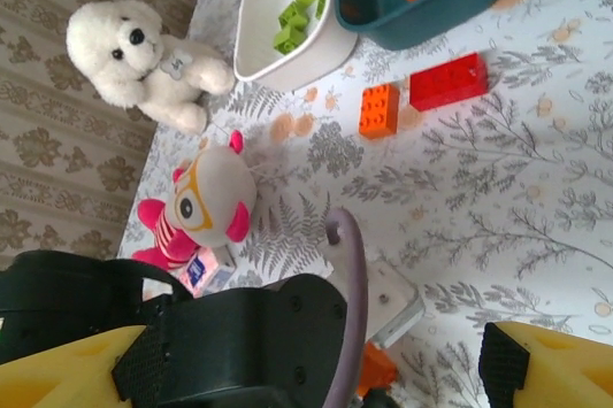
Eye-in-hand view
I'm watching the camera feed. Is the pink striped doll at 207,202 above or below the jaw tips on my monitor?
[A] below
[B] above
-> [B] above
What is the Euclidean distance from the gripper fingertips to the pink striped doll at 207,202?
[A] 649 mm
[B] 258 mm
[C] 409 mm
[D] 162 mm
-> [C] 409 mm
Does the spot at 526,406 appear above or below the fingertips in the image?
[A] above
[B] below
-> [B] below
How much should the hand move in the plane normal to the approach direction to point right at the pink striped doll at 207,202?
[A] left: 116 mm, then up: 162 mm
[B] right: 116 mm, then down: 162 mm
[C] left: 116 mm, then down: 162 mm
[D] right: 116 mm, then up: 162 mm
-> [C] left: 116 mm, then down: 162 mm
